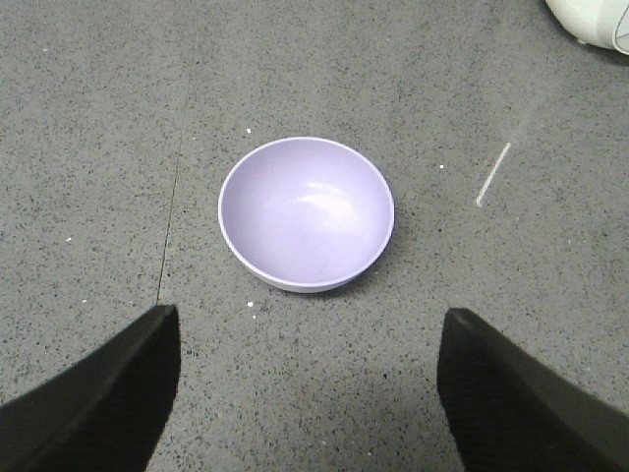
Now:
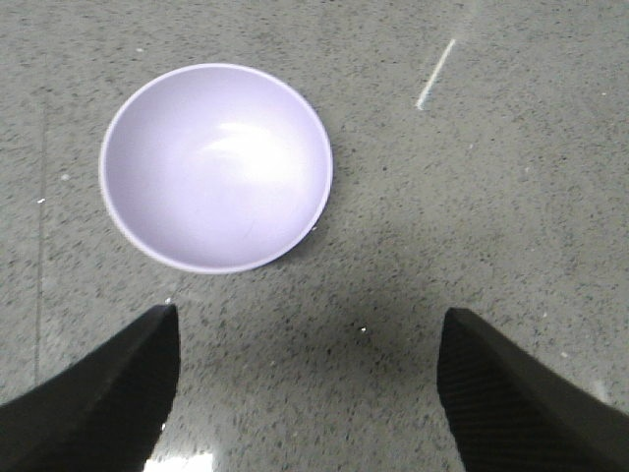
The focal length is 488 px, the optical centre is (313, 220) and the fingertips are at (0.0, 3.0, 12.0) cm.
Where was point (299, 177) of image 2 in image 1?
[366, 226]
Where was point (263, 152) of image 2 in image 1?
[339, 208]
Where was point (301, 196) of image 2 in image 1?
[366, 240]
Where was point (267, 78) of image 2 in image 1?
[349, 150]
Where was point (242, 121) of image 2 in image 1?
[324, 182]
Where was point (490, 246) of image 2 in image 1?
[535, 303]
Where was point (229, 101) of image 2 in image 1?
[316, 166]
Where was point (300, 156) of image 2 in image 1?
[368, 210]
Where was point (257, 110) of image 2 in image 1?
[337, 174]
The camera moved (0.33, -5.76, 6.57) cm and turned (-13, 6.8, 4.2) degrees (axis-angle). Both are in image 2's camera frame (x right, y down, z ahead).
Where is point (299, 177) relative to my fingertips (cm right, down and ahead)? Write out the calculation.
Match in image 1: (366, 226)
Lens distortion: small
Corrected for the turn = (366, 226) rotated by (13, -6.8, -4.2) degrees = (304, 112)
Disparity in y = 112 - 177 = -65 px
Pixels from centre = 112 - 220 = -108 px
Depth = (focal length × move down - pixels from centre × move ahead) / disparity = (488 × (-5.76) - (-108) × 6.57) / (-65) = (-2810.88 - (-709.56)) / (-65) = -2101.32 / (-65) = 32.3 cm
Right of the camera = (x - centre x) × depth / focal length = (299 - 313) × 32.3 / 488 = -0.9 cm
Down from the camera = (y - centre y) × depth / focal length = (177 - 220) × 32.3 / 488 = -2.8 cm
Offset = (right, down, depth) - fingertips = (-0.9, -2.8, 32.3) - (0.0, 3.0, 12.0) = (-0.9, -5.8, 20.3) cm
Is that point where the fingertips would close? no
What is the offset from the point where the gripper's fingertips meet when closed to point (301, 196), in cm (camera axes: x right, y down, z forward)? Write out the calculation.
Match in image 1: (366, 240)
Lens distortion: small
Corrected for the turn = (366, 240) rotated by (13, -6.8, -4.2) degrees = (305, 127)
Disparity in y = 127 - 196 = -69 px
Pixels from centre = 127 - 220 = -93 px
Depth = (focal length × move down - pixels from centre × move ahead) / disparity = (488 × (-5.76) - (-93) × 6.57) / (-69) = (-2810.88 - (-611.01)) / (-69) = -2199.87 / (-69) = 31.9 cm
Right of the camera = (x - centre x) × depth / focal length = (301 - 313) × 31.9 / 488 = -0.8 cm
Down from the camera = (y - centre y) × depth / focal length = (196 - 220) × 31.9 / 488 = -1.6 cm
Offset = (right, down, depth) - fingertips = (-0.8, -1.6, 31.9) - (0.0, 3.0, 12.0) = (-0.8, -4.6, 19.9) cm
Is that point where the fingertips would close? no
